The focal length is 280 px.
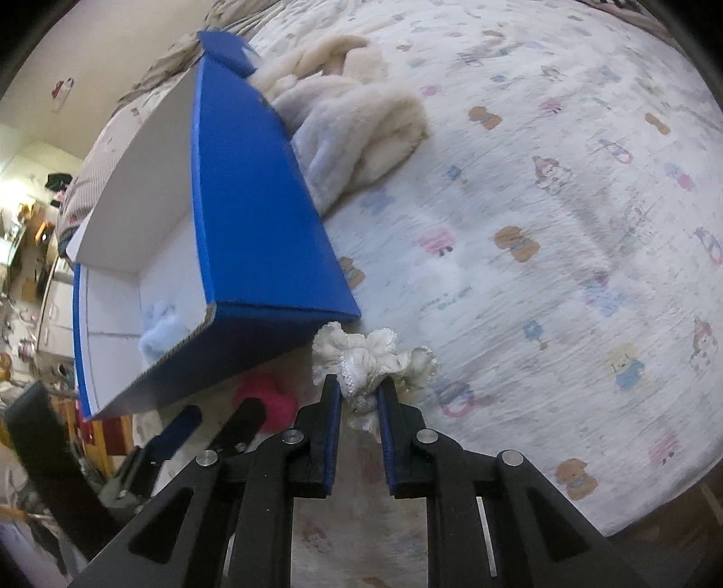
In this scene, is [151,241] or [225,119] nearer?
[225,119]

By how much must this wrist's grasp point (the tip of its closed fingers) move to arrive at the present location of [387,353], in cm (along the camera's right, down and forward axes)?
(1.3, -1.7, 0.4)

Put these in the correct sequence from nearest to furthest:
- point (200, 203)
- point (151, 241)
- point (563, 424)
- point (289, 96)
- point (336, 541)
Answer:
point (200, 203) → point (563, 424) → point (336, 541) → point (289, 96) → point (151, 241)

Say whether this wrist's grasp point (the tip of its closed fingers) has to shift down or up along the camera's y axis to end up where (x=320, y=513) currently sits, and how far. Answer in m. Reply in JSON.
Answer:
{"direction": "down", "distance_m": 0.108}

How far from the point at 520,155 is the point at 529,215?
0.162 feet

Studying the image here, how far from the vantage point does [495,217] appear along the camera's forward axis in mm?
153

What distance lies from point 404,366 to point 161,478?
0.396m

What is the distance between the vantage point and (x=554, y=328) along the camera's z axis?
0.124 metres

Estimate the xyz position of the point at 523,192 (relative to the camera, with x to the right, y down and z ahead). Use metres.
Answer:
(0.105, -0.078, 0.144)

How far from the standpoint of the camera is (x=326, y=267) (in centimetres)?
16.8

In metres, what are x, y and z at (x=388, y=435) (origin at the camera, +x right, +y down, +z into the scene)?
(0.009, 0.037, 0.078)

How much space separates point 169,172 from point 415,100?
248mm

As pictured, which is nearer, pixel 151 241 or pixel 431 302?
pixel 431 302

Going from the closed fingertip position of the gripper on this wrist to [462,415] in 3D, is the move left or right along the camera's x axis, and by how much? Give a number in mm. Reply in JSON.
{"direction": "right", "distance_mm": 57}

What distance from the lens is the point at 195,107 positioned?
0.099 meters

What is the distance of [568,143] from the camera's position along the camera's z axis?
12.7cm

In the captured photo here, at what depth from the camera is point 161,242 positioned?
304 millimetres

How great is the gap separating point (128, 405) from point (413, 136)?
313mm

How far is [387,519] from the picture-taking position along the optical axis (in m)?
0.141

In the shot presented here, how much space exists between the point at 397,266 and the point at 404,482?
14.2 cm

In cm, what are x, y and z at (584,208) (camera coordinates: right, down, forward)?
(14.0, -6.6, 12.1)

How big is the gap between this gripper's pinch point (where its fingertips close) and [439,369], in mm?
50

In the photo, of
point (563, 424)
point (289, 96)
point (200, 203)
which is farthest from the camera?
point (289, 96)

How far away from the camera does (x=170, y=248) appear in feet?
0.957

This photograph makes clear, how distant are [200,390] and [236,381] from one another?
0.192 ft

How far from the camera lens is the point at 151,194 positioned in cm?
22.5

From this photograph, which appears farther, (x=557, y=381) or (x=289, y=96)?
(x=289, y=96)
